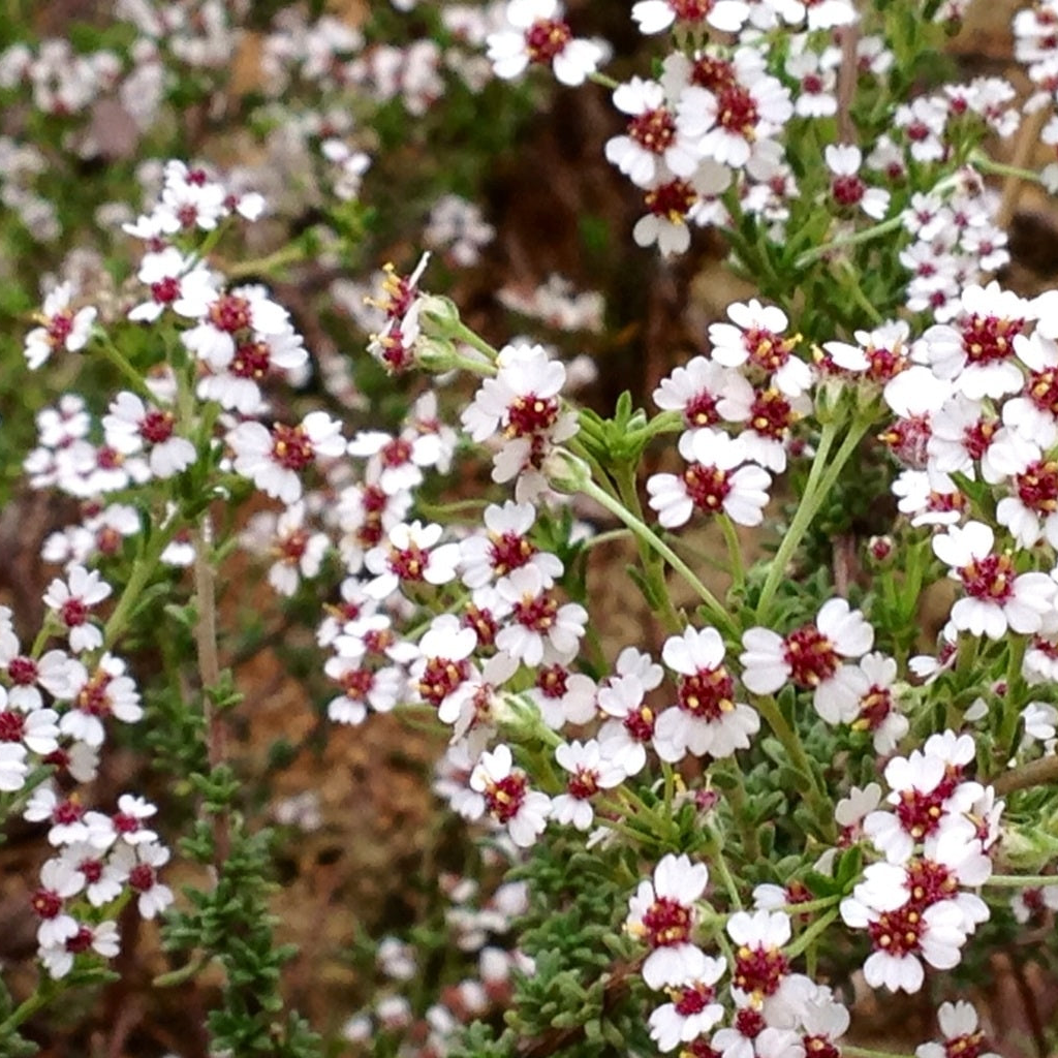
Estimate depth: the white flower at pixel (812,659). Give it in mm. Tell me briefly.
About 177 mm from the camera.
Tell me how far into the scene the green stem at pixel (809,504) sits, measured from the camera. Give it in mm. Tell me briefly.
178 mm.
